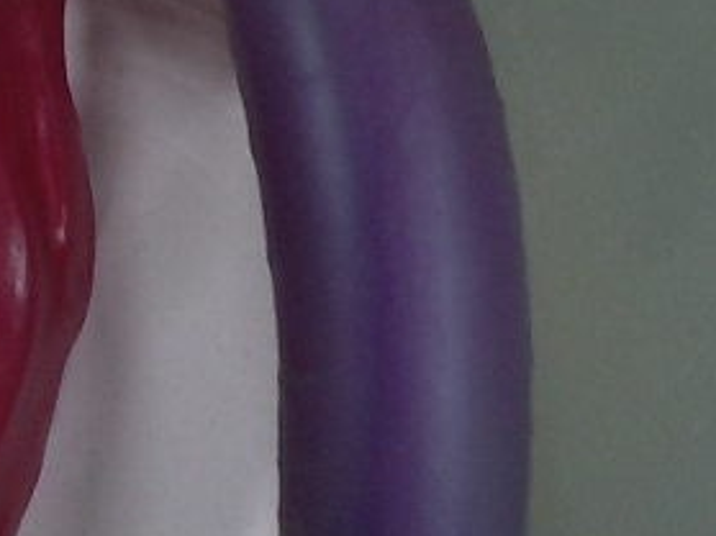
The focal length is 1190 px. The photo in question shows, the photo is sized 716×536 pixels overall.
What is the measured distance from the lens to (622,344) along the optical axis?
240mm

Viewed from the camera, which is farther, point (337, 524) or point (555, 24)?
point (555, 24)

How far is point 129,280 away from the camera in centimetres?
23.8

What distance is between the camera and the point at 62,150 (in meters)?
0.21

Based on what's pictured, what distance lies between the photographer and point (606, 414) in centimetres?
24.0

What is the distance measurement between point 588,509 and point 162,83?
120 millimetres

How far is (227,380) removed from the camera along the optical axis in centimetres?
23.8

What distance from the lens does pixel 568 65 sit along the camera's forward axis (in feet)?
0.79

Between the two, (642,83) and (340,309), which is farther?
(642,83)

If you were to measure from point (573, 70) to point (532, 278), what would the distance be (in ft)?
0.14

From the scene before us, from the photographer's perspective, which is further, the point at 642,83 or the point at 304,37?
the point at 642,83

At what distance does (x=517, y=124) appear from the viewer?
9.48 inches

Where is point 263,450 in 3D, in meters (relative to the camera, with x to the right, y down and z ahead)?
(-0.018, 0.036, 0.237)

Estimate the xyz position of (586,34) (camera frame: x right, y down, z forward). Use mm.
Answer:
(47, -48, 241)

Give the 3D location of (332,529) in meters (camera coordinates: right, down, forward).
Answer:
(-0.004, 0.039, 0.179)

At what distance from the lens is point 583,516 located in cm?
24.0

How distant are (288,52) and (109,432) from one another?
9.4 cm

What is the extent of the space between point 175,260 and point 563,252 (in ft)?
0.26

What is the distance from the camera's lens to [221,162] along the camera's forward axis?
0.24m

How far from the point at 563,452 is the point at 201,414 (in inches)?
2.85

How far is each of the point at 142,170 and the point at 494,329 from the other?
0.296 ft
